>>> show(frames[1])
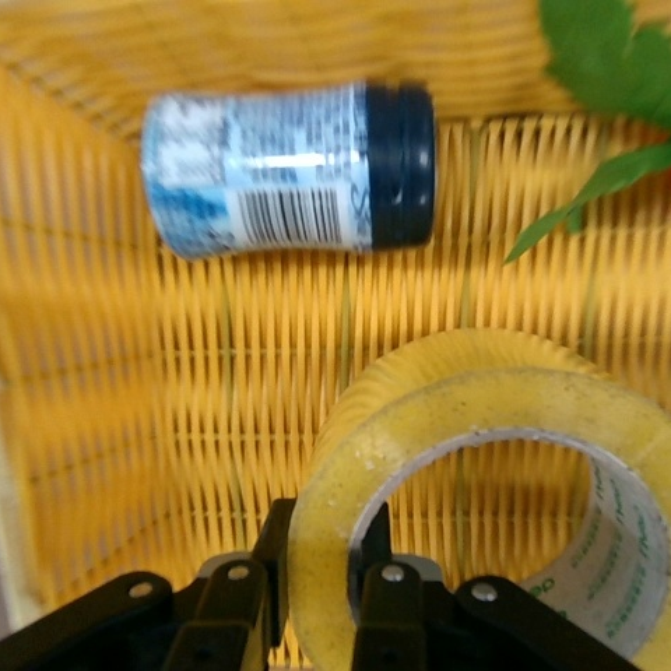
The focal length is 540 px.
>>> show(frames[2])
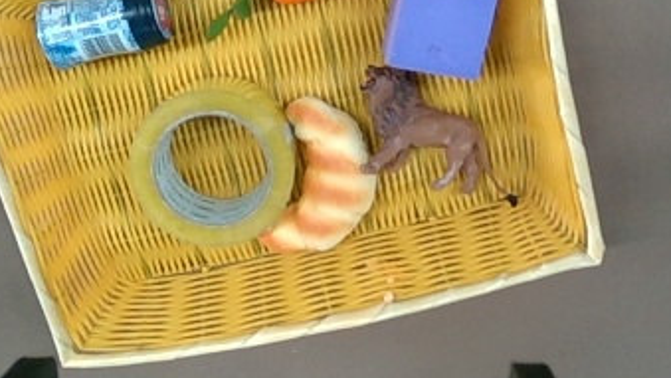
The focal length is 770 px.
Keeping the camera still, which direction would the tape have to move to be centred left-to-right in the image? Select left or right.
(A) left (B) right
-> B
